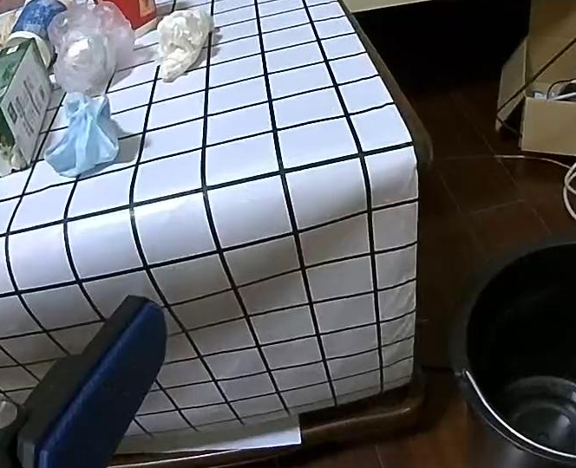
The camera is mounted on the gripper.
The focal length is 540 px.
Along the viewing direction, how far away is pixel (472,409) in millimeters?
381 mm
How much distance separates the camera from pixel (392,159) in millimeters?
295 mm
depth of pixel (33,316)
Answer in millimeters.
322 mm
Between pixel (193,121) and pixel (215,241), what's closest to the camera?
pixel (215,241)
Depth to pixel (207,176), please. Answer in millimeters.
305 mm
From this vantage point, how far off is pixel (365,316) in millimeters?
387 mm
